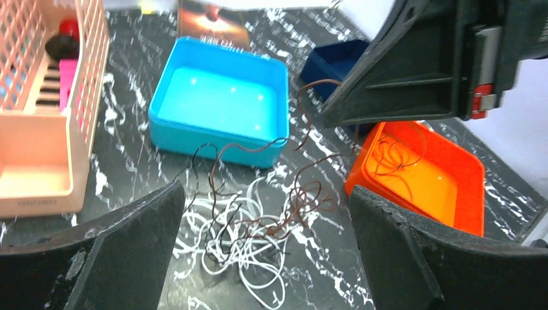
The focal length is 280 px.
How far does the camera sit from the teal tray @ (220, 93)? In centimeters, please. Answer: 47.2cm
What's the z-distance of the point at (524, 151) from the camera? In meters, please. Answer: 0.600m
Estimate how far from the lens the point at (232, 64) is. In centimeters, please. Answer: 48.1cm
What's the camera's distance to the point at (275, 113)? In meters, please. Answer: 0.481m
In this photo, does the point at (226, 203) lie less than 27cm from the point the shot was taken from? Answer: no
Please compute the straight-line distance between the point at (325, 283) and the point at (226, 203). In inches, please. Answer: 6.1in
